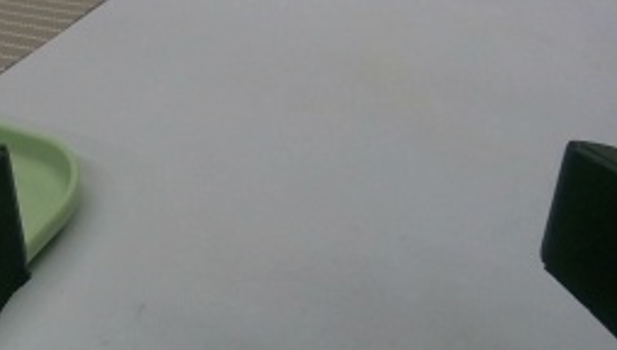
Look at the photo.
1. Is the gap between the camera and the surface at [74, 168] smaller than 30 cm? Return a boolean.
True
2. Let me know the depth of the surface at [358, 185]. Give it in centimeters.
21.8 cm, roughly.
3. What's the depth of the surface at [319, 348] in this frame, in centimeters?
Approximately 16.1 cm.
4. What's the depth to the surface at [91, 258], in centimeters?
I'd estimate 18.1 cm.
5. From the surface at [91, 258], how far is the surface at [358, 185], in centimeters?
Best guess: 10.7 cm.
